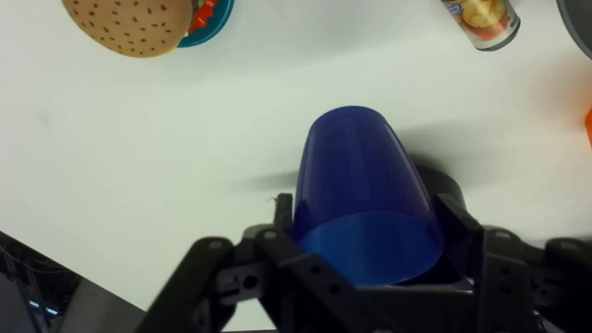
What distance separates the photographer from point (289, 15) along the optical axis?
23.1cm

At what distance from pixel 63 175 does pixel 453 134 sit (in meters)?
0.41

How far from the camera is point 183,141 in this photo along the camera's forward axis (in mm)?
330

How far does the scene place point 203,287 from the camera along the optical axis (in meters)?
0.09

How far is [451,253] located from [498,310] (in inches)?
2.69

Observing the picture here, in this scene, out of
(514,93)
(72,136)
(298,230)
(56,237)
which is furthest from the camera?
(56,237)

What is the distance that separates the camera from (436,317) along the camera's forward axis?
0.282 feet

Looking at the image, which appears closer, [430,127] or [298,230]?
[298,230]

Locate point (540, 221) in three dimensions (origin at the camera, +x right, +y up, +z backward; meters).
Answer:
(0.285, -0.063, -0.398)

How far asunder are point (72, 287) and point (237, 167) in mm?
3450

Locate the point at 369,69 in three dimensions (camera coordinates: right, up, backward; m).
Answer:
(0.055, 0.075, -0.259)

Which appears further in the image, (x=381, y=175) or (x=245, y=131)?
(x=245, y=131)

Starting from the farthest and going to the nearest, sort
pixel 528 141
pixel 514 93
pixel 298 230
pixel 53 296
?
pixel 53 296, pixel 528 141, pixel 514 93, pixel 298 230

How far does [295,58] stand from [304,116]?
5.8 centimetres

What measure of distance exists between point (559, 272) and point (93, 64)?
31.7 cm

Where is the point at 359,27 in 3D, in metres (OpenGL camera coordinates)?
(0.043, 0.097, -0.235)

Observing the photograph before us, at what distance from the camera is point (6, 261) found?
2.70 metres

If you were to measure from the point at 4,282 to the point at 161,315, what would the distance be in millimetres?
3578

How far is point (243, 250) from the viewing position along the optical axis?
120mm

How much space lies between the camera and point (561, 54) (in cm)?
24.1

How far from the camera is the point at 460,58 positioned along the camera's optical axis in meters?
0.25

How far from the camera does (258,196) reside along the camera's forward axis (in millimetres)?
392

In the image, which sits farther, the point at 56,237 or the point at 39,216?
the point at 56,237
